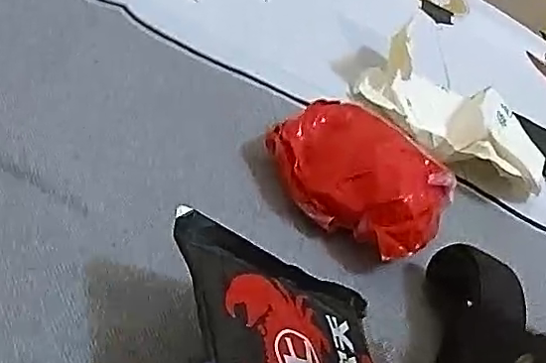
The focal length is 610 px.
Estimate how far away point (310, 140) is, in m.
0.228
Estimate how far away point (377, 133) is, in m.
0.231
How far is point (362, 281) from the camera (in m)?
0.214
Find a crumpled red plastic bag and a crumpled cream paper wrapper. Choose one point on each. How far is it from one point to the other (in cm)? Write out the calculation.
Crumpled red plastic bag: at (358, 181), depth ≈ 21.3 cm
Crumpled cream paper wrapper: at (448, 116), depth ≈ 33.1 cm
Offset across the image ≈ 9.4 cm
Depth offset = 33.1 - 21.3 = 11.8 cm
Distance = sqrt(offset across the image^2 + depth offset^2) = sqrt(9.4^2 + 11.8^2) = 15.1 cm
